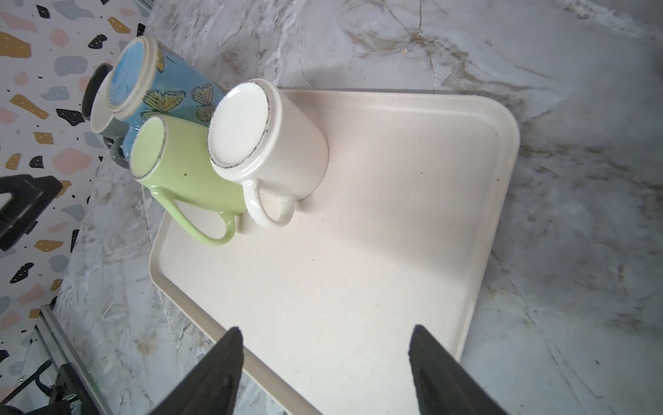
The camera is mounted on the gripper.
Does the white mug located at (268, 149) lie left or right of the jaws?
left
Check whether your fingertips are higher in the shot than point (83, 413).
yes
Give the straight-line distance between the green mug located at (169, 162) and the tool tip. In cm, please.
18.6
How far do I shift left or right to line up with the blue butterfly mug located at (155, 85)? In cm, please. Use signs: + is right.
-16.1
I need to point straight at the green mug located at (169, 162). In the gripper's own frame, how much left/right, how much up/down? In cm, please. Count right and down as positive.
(-13.3, -3.2)
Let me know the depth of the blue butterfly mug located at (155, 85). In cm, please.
21.5
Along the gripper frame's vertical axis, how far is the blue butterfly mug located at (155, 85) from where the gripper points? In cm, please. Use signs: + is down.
-8.5
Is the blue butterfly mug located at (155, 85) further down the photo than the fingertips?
no
